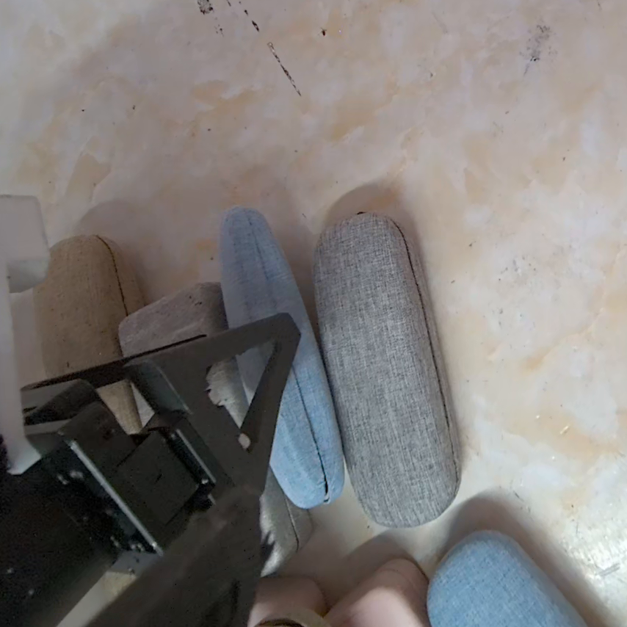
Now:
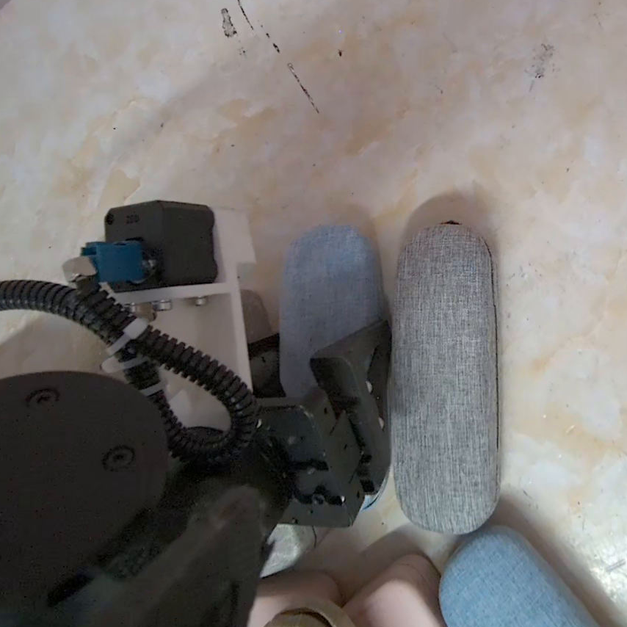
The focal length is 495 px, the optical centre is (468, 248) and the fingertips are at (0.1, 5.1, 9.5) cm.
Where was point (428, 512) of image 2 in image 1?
[390, 509]
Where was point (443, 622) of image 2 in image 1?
out of view
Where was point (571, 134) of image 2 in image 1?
[568, 121]
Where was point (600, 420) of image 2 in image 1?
[595, 421]
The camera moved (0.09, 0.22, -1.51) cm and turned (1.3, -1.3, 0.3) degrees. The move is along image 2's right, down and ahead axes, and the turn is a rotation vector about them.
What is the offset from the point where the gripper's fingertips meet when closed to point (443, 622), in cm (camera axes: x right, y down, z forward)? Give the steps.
Match in image 1: out of view, so can't triangulate
Estimated depth ≈ 27.8 cm
Right of the camera ≈ -1.4 cm
Down from the camera ≈ 19.6 cm
From the fingertips = (right, down, depth) − fingertips = (-1.4, 19.6, 27.8) − (0.1, 5.1, 9.5) = (-1.5, 14.5, 18.3) cm
Between the fingers? no
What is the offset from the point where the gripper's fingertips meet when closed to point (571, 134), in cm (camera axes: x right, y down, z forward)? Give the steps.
Match in image 1: (568, 121)
Lens distortion: small
Corrected for the turn = (568, 121) rotated by (-1.3, 1.3, -0.3) degrees = (579, 132)
Shift in x = 579 − 571 = 8 px, too small to triangulate
Estimated depth ≈ 30.5 cm
Right of the camera ≈ 6.4 cm
Down from the camera ≈ -6.5 cm
From the fingertips = (right, down, depth) − fingertips = (6.4, -6.5, 30.5) − (0.1, 5.1, 9.5) = (6.3, -11.6, 21.0) cm
Between the fingers? no
